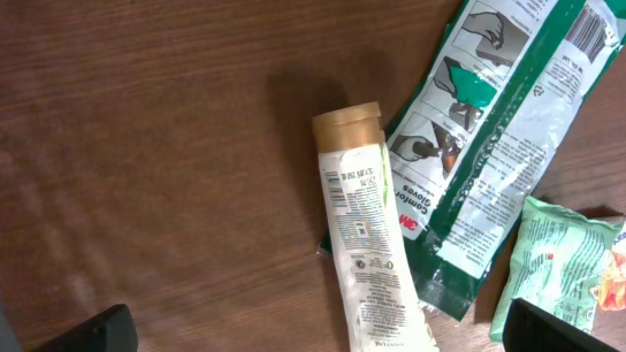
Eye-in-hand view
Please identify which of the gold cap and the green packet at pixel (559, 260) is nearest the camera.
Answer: The gold cap.
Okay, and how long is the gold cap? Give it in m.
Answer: About 0.043 m.
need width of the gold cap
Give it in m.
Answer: About 0.025 m.
